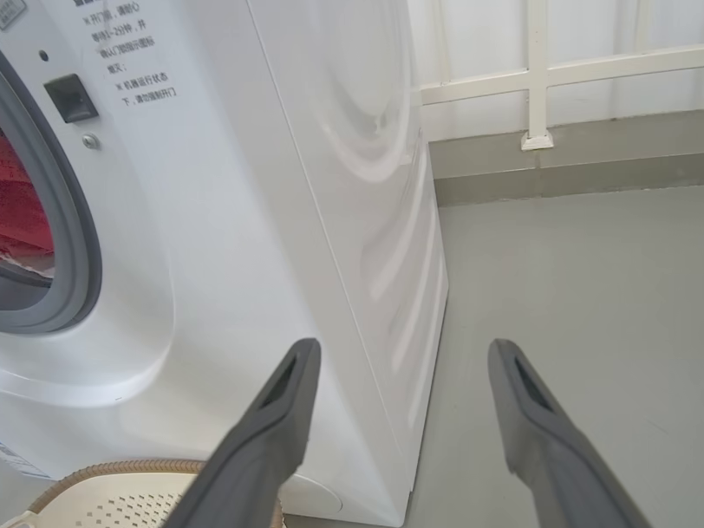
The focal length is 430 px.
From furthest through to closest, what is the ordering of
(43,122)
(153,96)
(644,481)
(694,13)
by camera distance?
(694,13)
(644,481)
(43,122)
(153,96)

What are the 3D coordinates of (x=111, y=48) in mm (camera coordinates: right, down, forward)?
(-102, -92, 191)

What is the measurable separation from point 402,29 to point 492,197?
53.5 centimetres

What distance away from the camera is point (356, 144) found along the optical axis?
0.34 metres

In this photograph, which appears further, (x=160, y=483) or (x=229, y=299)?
(x=160, y=483)

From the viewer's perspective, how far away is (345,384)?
30.1 centimetres

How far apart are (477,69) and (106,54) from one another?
93.4 centimetres

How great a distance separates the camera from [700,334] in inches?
20.74

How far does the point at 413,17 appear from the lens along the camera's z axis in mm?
927

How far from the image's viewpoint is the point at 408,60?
515 millimetres

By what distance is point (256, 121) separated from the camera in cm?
21.6

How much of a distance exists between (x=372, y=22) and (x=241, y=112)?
24.0 cm

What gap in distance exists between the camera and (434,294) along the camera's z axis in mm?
621

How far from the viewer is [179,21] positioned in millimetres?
178

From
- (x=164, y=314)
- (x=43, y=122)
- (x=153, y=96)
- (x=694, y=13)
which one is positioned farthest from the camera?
(x=694, y=13)

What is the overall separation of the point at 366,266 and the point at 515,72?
0.78 m

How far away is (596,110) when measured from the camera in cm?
100.4

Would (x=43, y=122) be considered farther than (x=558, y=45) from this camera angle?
No

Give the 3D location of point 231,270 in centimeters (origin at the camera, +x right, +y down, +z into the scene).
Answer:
(-6.8, 0.4, 25.2)

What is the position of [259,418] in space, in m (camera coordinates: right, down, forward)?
(-0.016, 0.028, 0.077)

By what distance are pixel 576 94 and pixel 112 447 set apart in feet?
3.75

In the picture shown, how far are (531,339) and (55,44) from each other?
0.60 meters

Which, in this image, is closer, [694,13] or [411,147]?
[411,147]
